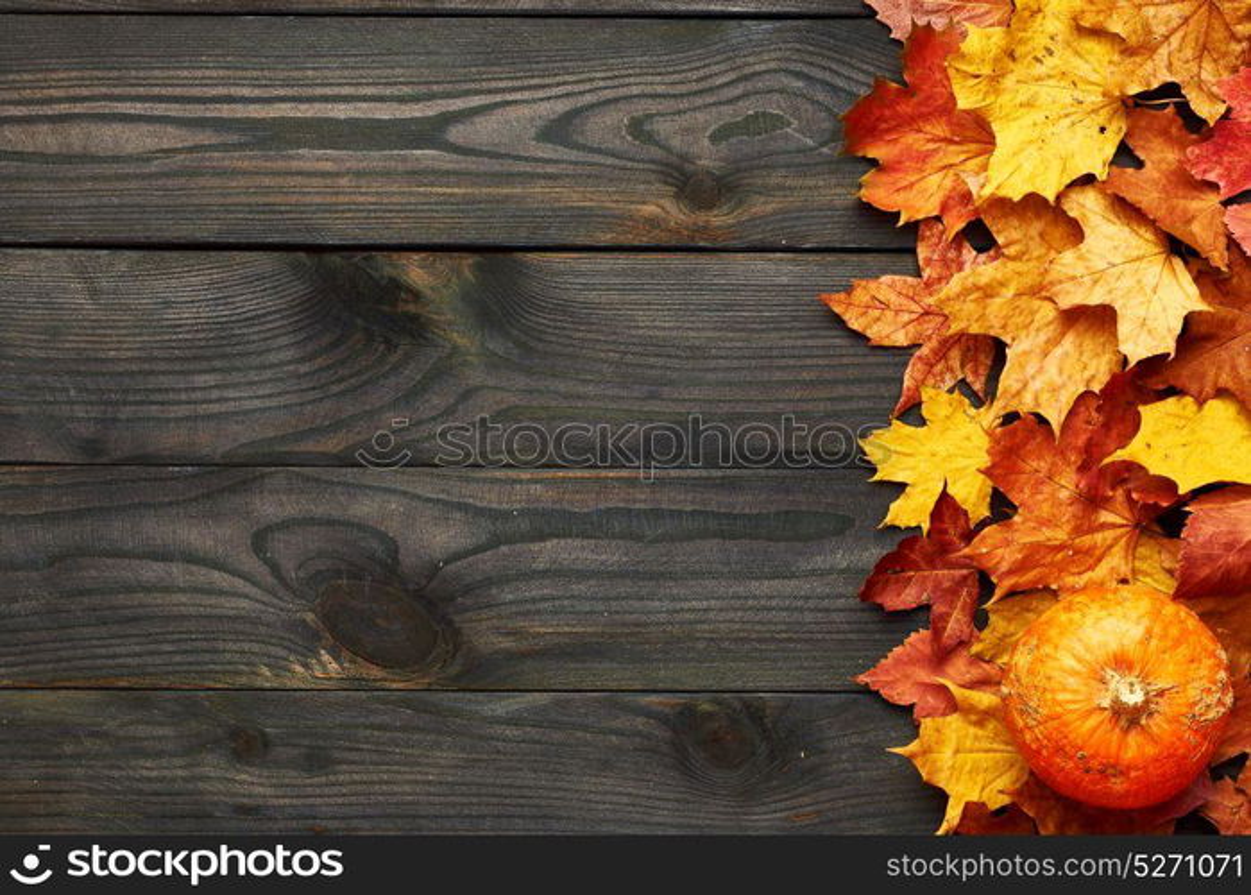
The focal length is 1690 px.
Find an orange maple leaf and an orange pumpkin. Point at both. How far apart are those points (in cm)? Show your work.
Orange maple leaf: at (1031, 314), depth ≈ 98.0 cm
Orange pumpkin: at (1117, 697), depth ≈ 92.1 cm
Offset in the image plane ≈ 21.6 cm
Depth offset = 98.0 − 92.1 = 5.9 cm
Distance = √(offset in the image plane² + depth offset²) = √(21.6² + 5.9²) = 22.4 cm
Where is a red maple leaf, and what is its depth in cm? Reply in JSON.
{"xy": [1069, 498], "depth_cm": 98.1}
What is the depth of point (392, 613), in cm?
101.3
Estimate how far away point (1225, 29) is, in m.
0.953
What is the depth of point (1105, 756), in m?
0.929
